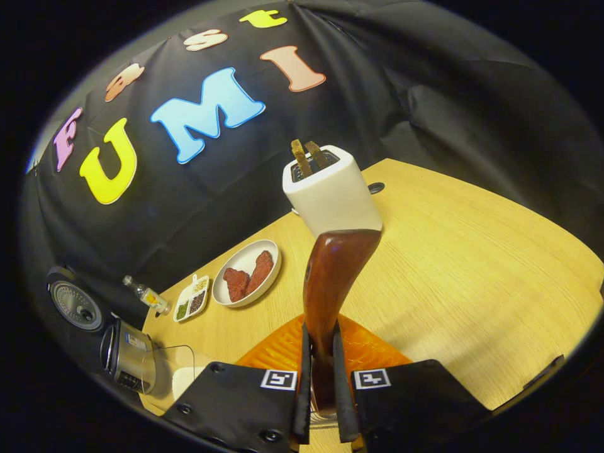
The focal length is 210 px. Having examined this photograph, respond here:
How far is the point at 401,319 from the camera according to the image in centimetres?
20.1

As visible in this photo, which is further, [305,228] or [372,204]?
[305,228]

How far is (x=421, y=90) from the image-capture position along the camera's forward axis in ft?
1.582

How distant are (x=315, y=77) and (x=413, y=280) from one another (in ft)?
2.748

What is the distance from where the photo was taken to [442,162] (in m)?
0.597

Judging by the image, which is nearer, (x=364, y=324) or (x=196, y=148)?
(x=364, y=324)

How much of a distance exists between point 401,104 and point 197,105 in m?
0.788

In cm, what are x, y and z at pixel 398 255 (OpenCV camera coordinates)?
(14.9, 5.0, 28.6)

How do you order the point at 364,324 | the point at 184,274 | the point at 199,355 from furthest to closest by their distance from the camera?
the point at 184,274 → the point at 199,355 → the point at 364,324

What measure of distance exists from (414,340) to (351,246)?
191 mm

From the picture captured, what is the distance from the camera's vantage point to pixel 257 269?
0.439 m

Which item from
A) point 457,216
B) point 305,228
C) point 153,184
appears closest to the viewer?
point 457,216

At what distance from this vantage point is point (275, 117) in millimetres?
638

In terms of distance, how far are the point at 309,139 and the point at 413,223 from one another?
55.0 cm

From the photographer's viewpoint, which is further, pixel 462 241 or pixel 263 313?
pixel 263 313

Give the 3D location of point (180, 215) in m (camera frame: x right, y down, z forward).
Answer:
(-0.468, -0.050, 0.681)

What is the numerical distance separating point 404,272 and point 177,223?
771 mm

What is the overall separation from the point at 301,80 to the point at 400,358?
0.884m

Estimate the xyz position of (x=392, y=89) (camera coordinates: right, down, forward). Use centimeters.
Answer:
(34.4, -63.7, 57.6)

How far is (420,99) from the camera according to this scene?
0.514 m

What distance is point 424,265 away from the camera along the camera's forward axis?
0.797 feet

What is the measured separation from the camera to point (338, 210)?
305 mm

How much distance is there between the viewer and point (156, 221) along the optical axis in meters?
0.656
